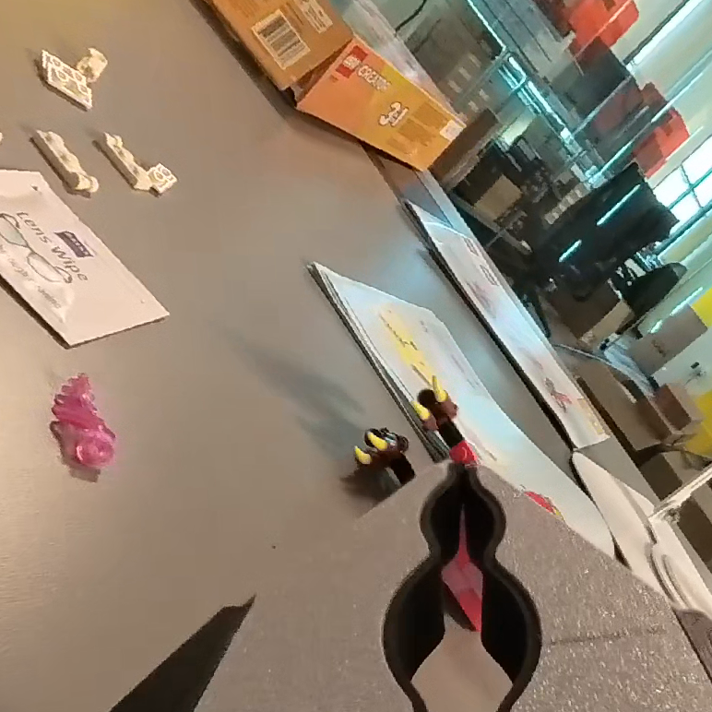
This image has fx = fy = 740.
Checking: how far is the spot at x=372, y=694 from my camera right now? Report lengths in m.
I'd estimate 0.077 m.
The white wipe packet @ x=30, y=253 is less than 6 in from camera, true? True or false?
false
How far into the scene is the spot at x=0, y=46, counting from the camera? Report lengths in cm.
About 31.6 cm from the camera.
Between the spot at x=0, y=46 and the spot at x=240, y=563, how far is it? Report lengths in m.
Best guess: 0.215 m.
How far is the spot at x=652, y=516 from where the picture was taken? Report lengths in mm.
Roughly 518 mm.
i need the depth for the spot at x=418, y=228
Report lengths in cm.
It's 61.9 cm away.
